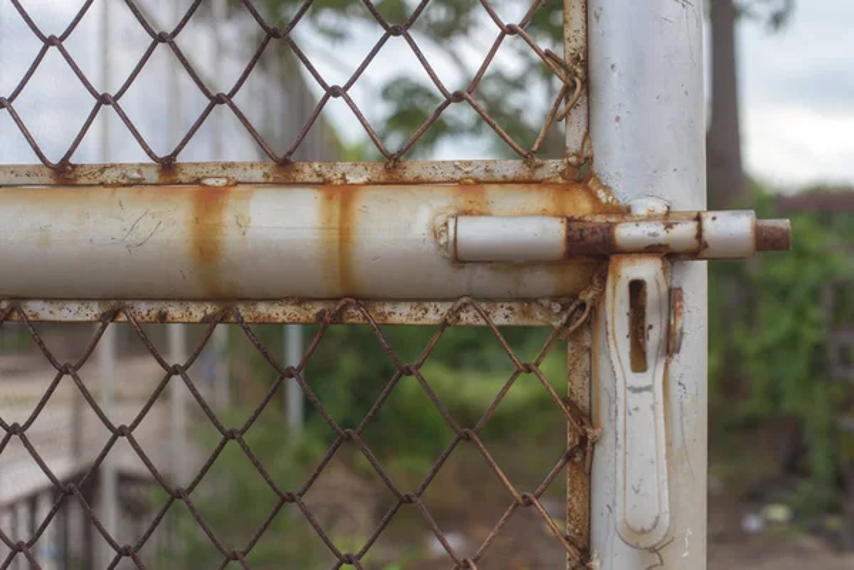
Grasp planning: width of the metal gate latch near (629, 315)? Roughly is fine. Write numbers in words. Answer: sixteen centimetres
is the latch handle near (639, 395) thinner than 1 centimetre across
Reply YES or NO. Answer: NO
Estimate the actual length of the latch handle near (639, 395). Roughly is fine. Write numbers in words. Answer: fourteen centimetres
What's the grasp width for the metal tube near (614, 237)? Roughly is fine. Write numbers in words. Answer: two centimetres
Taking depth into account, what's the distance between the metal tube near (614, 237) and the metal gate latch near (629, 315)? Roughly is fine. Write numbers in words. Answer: four centimetres
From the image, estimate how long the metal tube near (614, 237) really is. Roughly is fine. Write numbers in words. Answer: seventeen centimetres
